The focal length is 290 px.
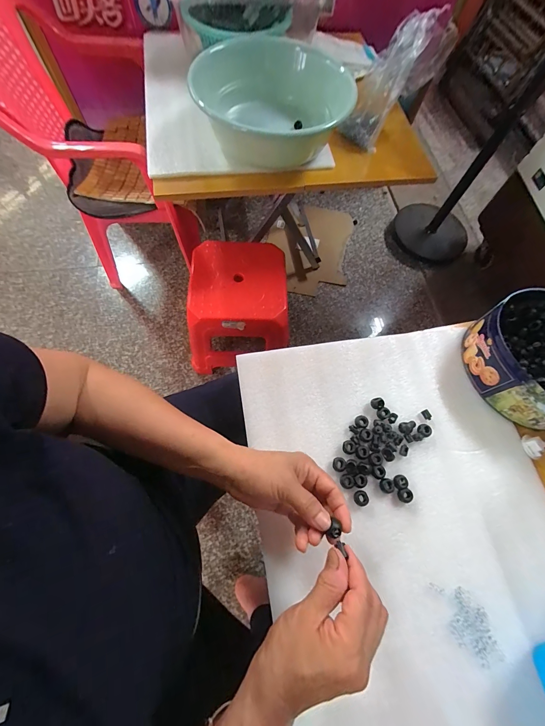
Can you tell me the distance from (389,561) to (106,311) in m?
1.089

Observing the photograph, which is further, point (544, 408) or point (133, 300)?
point (133, 300)

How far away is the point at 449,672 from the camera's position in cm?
30.8

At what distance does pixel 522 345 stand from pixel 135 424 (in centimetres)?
54.5

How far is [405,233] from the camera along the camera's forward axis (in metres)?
1.236

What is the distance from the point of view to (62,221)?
3.956 ft

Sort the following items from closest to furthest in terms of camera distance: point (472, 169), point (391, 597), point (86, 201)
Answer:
point (391, 597), point (86, 201), point (472, 169)

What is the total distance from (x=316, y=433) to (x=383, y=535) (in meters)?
0.141

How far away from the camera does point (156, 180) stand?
58.0 centimetres

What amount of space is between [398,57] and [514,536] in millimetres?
836

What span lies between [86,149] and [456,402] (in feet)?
2.812

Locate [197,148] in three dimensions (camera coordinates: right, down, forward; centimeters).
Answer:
(-15.5, -44.4, 60.5)

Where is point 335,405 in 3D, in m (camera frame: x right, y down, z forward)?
(0.088, 0.060, 0.409)

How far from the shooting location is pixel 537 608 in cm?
33.3

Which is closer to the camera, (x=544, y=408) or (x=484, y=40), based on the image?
(x=544, y=408)

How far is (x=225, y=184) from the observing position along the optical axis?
60.7 cm

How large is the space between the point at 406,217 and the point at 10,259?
1.586 m

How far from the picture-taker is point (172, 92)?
2.298 feet

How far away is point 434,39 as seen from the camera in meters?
0.586

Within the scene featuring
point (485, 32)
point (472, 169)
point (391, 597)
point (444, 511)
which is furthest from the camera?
point (485, 32)

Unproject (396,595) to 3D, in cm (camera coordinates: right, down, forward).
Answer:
(13.9, 26.1, 32.8)

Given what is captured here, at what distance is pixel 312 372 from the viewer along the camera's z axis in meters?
0.417

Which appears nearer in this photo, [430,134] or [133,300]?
[133,300]
